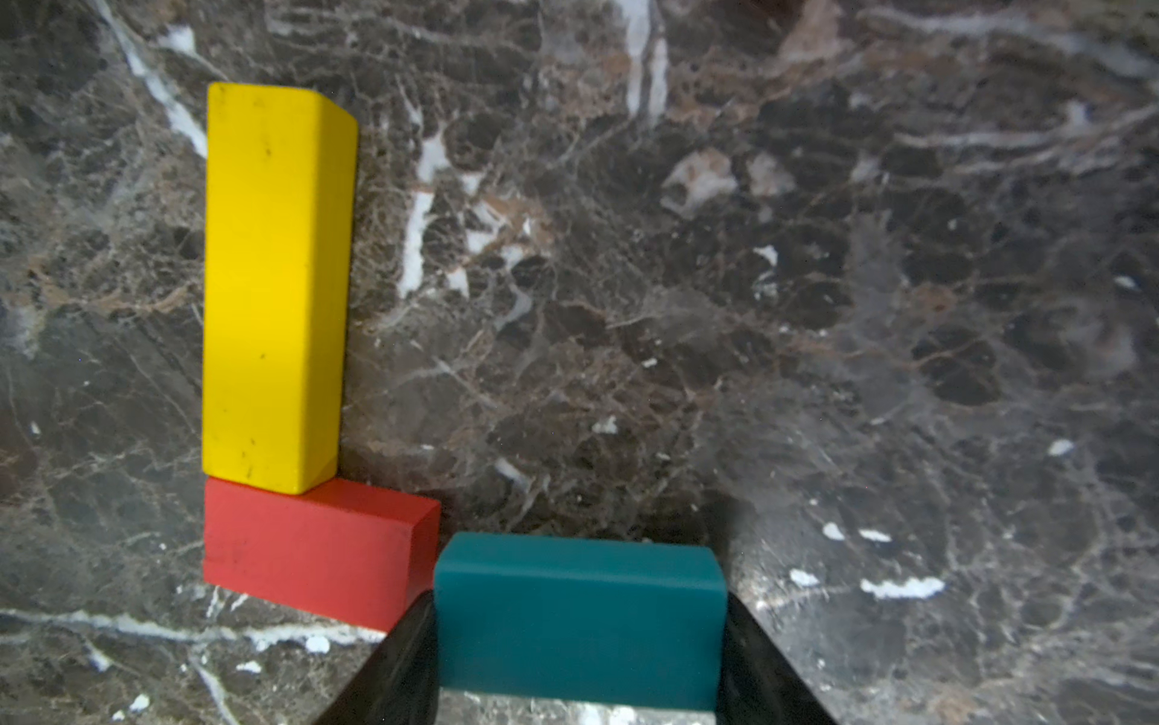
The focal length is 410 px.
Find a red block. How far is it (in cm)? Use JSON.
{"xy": [335, 550], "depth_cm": 10.3}
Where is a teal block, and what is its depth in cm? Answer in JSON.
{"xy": [565, 617], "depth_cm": 8.4}
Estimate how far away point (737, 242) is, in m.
0.10
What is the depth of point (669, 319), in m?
0.10
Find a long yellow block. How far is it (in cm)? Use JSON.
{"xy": [284, 139], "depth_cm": 9.4}
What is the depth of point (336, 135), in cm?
9.8
